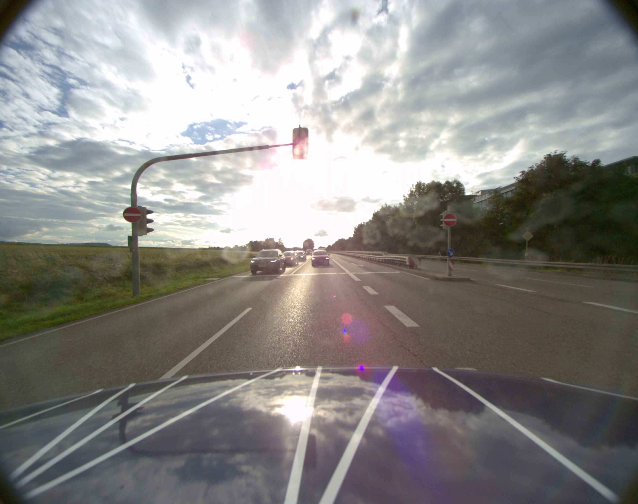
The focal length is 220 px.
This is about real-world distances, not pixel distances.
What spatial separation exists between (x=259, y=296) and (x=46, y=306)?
7.44 metres

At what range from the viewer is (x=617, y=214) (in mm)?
14038

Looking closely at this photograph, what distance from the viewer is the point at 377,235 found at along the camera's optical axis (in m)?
60.0

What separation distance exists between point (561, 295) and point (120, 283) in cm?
1849

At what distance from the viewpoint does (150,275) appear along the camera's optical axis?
1325cm

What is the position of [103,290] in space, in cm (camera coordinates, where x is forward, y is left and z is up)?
(1008, 973, -162)

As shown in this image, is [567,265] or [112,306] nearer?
[112,306]

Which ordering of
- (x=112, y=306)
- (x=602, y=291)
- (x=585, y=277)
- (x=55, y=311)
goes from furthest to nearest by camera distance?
1. (x=585, y=277)
2. (x=602, y=291)
3. (x=55, y=311)
4. (x=112, y=306)

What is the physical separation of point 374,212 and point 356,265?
147ft

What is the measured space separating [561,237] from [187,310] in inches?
945

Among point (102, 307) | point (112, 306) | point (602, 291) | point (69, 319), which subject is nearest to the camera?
point (69, 319)

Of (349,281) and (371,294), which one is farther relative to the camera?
(349,281)

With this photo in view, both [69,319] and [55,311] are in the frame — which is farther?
[55,311]

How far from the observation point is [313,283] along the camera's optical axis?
35.6 ft

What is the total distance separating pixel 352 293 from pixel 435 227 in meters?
29.3

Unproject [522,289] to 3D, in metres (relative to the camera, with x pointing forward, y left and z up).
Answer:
(8.90, -8.03, -1.39)

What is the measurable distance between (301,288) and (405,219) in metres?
36.4

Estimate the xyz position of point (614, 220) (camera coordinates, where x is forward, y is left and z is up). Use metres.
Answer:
(13.82, -18.12, 2.11)

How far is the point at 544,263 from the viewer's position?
58.5 ft

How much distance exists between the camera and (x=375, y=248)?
7601cm

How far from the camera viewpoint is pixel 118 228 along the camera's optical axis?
8.17 meters

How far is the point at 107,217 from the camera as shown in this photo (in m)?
7.95

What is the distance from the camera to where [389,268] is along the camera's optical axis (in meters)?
17.1
